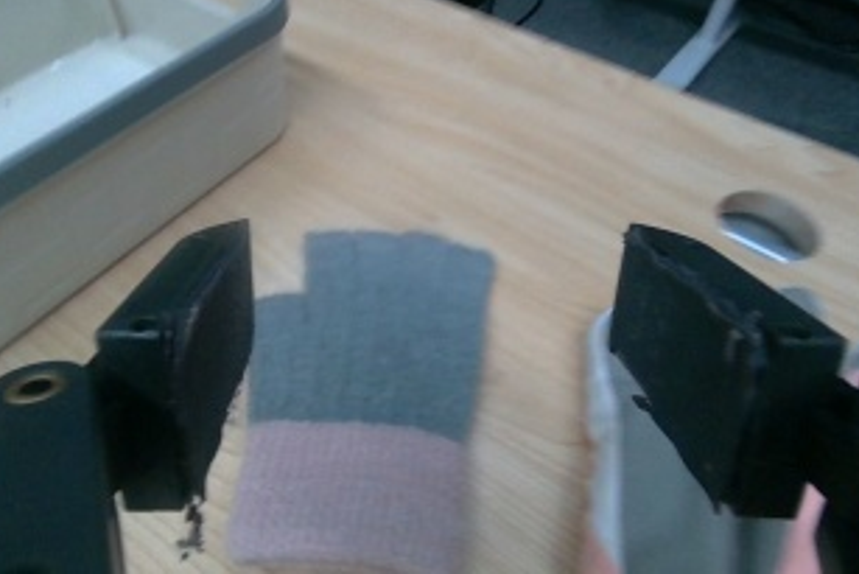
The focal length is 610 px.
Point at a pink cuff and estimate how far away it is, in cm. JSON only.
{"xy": [351, 497], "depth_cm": 21.5}
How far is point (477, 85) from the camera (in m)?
0.396
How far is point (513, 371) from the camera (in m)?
0.263
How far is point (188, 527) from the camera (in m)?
0.223
